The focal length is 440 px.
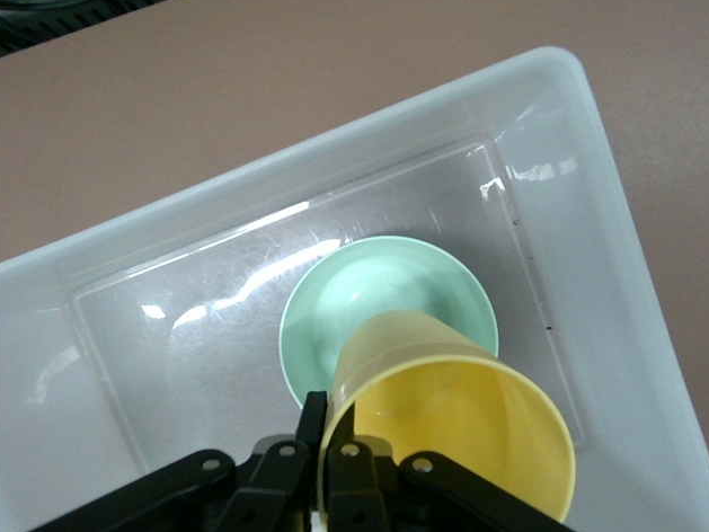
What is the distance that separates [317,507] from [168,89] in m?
0.263

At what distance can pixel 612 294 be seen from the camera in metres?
0.209

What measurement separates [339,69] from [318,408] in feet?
0.701

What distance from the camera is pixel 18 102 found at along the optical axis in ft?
0.934

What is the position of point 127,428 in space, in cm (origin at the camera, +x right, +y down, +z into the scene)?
(-15.6, 11.2, 29.7)

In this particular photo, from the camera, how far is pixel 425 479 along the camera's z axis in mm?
103

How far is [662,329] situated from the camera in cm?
18.0

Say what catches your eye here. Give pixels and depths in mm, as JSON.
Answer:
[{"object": "cup", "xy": [467, 417], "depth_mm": 202}, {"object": "bowl", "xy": [382, 294], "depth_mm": 281}]

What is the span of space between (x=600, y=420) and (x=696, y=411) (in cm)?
6.3

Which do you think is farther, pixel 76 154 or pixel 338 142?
pixel 76 154

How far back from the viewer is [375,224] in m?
0.279

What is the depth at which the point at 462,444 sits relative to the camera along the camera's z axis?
19.4 cm

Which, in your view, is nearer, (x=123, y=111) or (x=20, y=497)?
(x=20, y=497)

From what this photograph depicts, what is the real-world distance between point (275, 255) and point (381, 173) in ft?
0.281

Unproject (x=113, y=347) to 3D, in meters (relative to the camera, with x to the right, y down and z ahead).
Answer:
(-0.163, 0.055, 0.293)

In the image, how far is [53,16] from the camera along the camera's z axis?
29.7 centimetres

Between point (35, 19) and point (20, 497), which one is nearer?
point (20, 497)

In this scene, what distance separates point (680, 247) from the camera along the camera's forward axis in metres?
0.273
